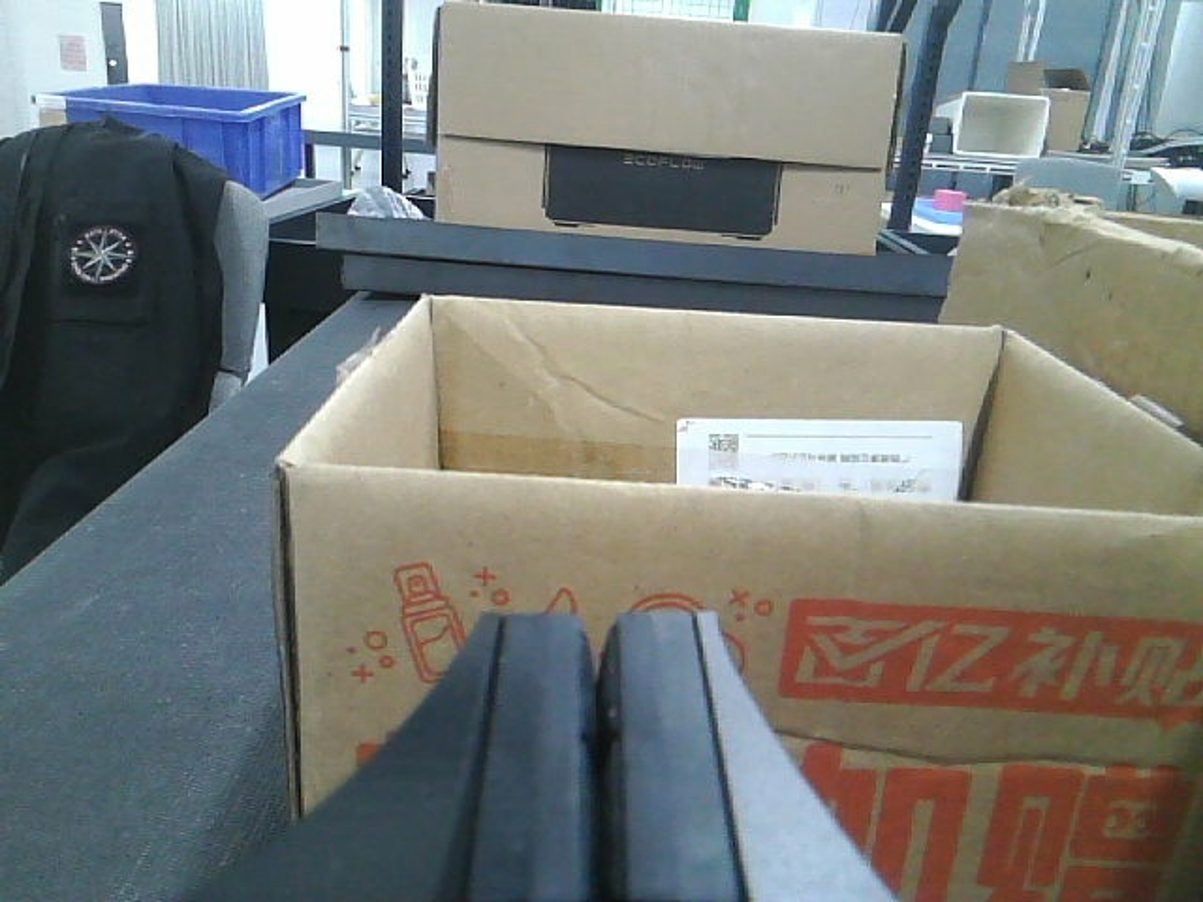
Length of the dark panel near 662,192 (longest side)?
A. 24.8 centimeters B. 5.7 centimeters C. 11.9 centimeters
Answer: A
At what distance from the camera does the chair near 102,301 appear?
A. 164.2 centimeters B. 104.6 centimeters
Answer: B
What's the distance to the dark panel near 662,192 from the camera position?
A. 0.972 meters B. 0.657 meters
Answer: A
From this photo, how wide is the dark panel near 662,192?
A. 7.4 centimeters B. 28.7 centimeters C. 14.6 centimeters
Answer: A
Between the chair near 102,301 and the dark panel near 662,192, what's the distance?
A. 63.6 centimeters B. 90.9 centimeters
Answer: A
